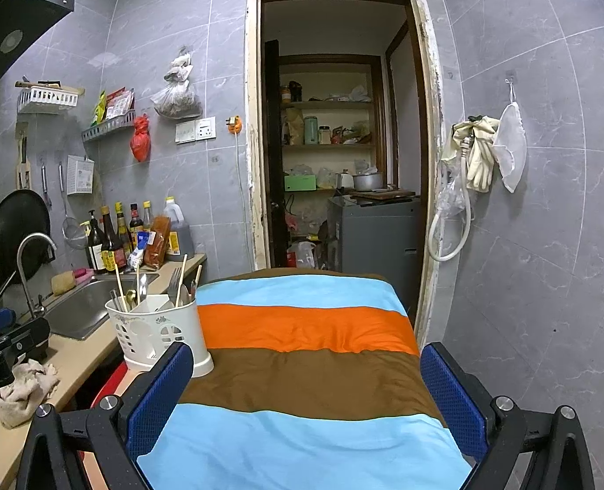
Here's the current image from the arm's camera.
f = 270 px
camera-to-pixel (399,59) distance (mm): 1524
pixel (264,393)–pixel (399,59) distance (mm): 2097
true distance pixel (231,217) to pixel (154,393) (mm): 1002
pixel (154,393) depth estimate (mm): 71
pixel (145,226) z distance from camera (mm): 1009
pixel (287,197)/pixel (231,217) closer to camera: pixel (231,217)
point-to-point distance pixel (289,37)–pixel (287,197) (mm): 1446
